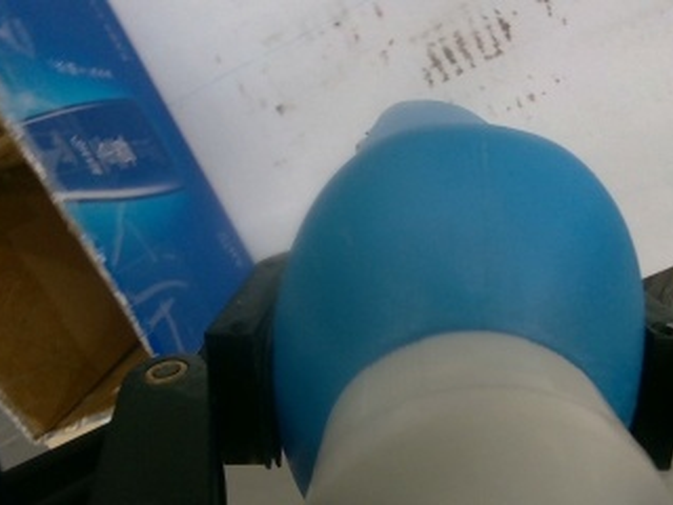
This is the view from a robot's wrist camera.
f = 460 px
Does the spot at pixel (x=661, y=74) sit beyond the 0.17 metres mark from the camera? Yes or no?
yes
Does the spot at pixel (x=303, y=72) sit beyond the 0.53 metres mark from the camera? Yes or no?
no
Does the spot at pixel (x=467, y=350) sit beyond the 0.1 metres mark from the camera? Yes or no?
no
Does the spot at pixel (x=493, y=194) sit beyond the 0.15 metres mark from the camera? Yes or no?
no
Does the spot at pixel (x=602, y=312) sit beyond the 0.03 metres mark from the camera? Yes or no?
yes
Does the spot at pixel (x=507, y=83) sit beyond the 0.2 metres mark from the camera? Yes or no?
yes
